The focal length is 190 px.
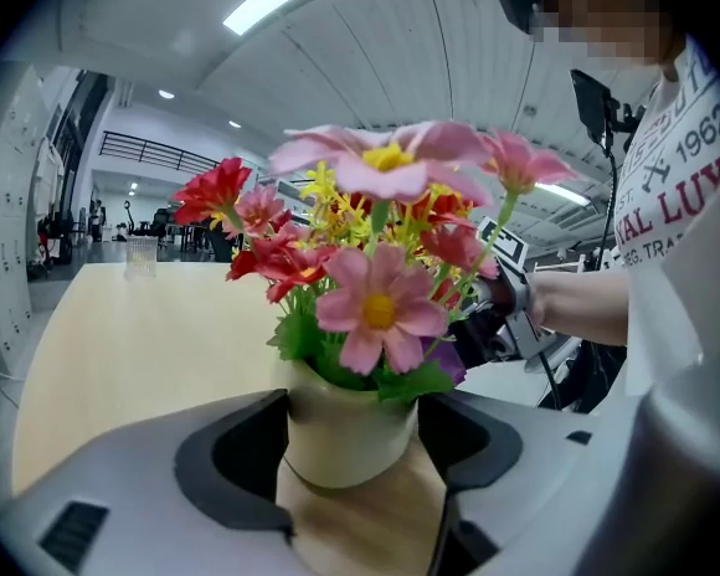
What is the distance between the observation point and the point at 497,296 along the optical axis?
177 mm

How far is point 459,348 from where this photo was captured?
8.03 inches

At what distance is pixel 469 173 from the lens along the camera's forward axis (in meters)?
2.964

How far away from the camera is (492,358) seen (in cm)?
18.8

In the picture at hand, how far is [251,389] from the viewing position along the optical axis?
18.5 cm

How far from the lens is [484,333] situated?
192 millimetres

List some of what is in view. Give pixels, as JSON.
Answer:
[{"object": "cream flower pot", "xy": [345, 440]}, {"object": "wooden table", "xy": [142, 344]}]

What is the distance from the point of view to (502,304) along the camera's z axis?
17.6 cm

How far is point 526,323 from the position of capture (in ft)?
0.557
